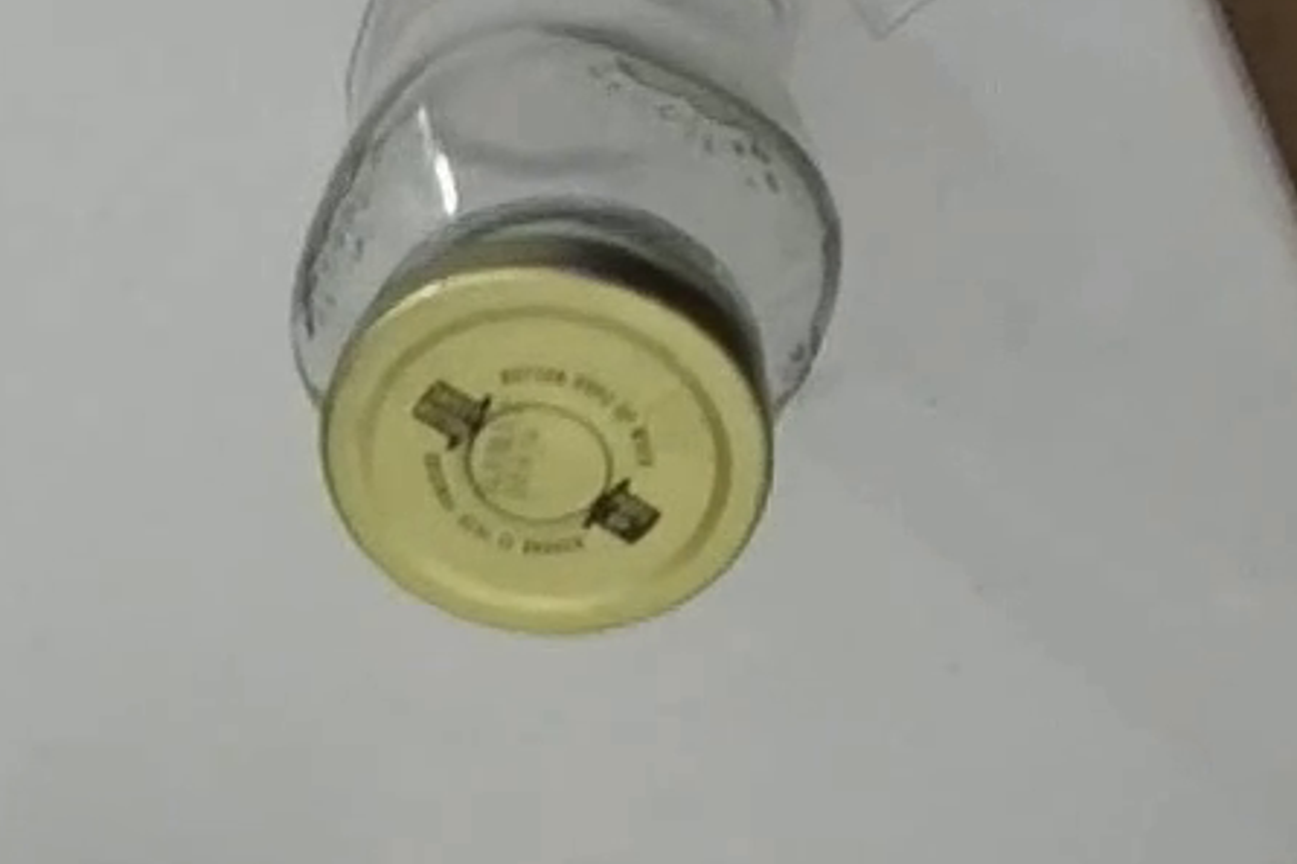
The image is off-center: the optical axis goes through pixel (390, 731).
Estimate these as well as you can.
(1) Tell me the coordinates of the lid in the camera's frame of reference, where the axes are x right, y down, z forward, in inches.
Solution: (0.8, -1.9, 11.9)
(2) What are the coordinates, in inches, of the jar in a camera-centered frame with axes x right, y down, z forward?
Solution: (1.0, -2.7, 11.6)
